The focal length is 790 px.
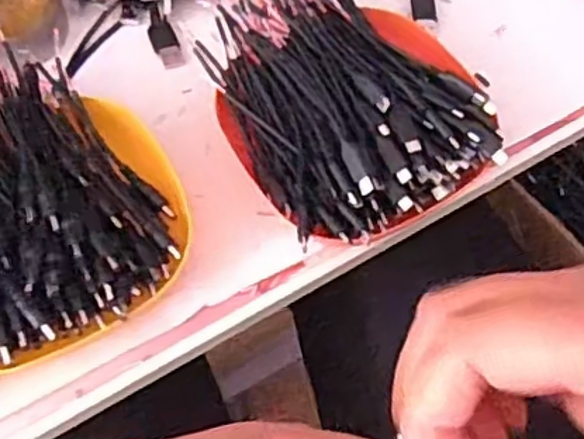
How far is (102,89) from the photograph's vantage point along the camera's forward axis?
18.82 inches

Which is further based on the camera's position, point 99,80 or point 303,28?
point 99,80

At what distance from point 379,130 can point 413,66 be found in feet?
0.149

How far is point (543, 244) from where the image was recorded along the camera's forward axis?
65.5 cm

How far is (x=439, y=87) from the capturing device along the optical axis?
412mm

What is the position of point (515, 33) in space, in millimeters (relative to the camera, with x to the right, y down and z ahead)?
(140, -117, 487)

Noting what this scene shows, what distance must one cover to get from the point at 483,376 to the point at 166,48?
1.144 feet

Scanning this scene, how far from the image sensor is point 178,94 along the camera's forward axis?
0.470 m

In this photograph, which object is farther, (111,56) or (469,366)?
(111,56)

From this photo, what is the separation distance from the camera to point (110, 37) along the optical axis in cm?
49.2

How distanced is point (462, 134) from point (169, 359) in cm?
18.4

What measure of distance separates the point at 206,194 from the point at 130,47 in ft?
0.371

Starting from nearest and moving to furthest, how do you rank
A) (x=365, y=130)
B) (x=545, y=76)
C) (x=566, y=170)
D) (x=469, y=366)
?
(x=469, y=366) < (x=365, y=130) < (x=545, y=76) < (x=566, y=170)

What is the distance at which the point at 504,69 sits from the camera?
1.559ft

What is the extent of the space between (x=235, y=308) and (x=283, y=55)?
13.8 centimetres

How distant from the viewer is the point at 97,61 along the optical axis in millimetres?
487

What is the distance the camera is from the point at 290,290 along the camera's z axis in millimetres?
410

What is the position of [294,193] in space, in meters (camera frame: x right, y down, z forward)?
(0.002, -0.013, 0.397)

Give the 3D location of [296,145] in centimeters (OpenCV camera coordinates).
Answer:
(0.2, -3.8, 41.0)

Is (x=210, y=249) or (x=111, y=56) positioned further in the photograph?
(x=111, y=56)

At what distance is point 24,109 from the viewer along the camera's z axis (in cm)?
41.9

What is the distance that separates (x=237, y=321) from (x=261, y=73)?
133mm

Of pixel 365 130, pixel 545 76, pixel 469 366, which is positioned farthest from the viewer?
pixel 545 76
